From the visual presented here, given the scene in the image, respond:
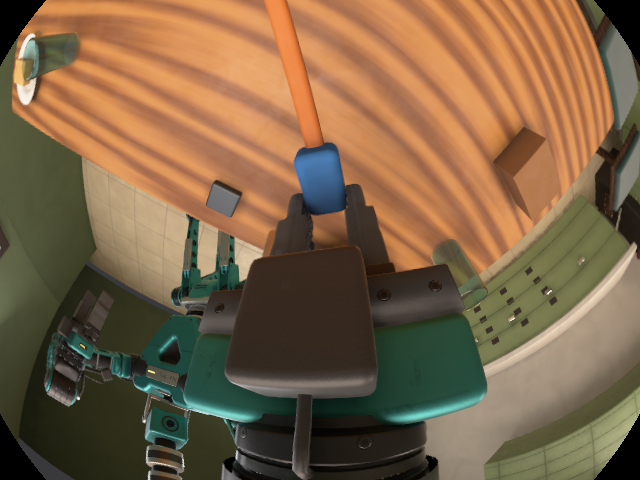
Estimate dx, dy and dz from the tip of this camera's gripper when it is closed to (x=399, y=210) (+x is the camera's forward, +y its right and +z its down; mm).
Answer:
(169, 118, -21)

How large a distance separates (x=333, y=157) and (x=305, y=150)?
0.065 ft

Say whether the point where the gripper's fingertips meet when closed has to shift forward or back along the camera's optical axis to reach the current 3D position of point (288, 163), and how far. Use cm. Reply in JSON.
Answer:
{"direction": "forward", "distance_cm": 12.2}

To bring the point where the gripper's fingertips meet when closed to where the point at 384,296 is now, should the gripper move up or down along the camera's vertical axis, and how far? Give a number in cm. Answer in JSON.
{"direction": "down", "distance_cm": 4.3}

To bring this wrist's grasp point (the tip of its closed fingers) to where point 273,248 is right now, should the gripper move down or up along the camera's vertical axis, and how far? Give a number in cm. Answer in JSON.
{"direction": "down", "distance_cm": 3.0}

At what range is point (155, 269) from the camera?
184.2 cm

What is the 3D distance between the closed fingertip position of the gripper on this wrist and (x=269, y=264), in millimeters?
106

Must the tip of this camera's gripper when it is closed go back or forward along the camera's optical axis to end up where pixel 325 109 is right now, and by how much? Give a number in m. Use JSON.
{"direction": "forward", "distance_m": 0.074}

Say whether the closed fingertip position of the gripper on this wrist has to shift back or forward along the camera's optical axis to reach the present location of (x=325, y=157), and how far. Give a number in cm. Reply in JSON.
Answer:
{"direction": "back", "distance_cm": 3.6}

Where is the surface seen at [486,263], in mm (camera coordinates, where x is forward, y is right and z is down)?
(411, 392, 55)

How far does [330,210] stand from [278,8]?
0.435ft

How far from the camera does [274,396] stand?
0.151 ft

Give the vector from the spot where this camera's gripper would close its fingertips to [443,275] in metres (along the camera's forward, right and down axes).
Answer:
(-0.090, 0.036, 0.037)

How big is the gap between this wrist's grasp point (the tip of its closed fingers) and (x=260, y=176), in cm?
17.3

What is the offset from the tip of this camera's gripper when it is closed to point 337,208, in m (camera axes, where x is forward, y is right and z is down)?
(-0.014, 0.005, 0.005)

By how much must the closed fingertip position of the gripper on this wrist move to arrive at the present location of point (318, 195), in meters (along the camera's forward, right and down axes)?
(-0.020, -0.007, -0.003)

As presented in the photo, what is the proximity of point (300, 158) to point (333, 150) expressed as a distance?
2.0 centimetres

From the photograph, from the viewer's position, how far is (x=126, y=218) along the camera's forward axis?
1399 millimetres

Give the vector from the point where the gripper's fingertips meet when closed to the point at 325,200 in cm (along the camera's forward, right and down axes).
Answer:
(-1.8, -0.3, 0.0)

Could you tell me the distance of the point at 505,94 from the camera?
7.14 inches
